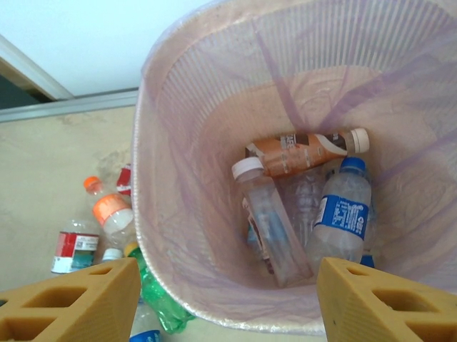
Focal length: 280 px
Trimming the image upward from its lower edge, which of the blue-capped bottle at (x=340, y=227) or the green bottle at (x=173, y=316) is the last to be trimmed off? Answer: The blue-capped bottle
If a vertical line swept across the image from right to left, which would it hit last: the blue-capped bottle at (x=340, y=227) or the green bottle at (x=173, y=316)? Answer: The green bottle
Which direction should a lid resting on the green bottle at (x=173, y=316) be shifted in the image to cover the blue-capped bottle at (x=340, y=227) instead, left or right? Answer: Right
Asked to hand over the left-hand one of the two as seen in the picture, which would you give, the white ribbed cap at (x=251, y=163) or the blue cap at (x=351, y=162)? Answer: The white ribbed cap
